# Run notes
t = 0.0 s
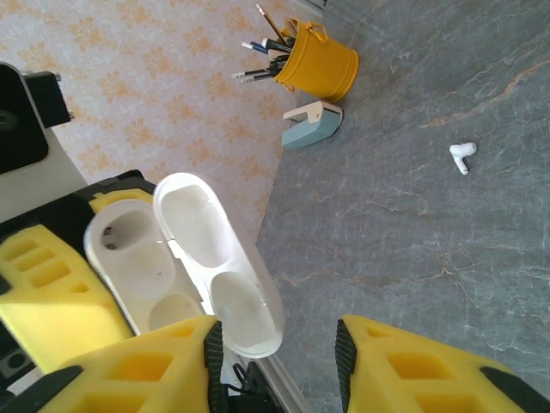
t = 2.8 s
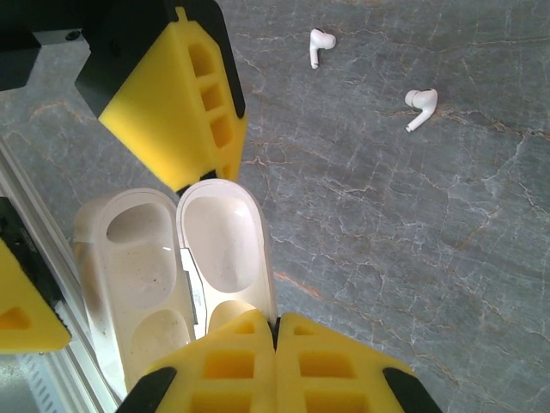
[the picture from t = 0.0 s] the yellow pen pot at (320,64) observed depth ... 50.7 cm
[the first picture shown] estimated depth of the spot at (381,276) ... 39.1 cm
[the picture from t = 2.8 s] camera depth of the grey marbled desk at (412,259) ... 24.9 cm
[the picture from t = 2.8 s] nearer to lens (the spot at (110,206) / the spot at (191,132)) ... The spot at (110,206)
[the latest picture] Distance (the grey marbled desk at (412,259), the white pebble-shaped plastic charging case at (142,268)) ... 20.8 cm
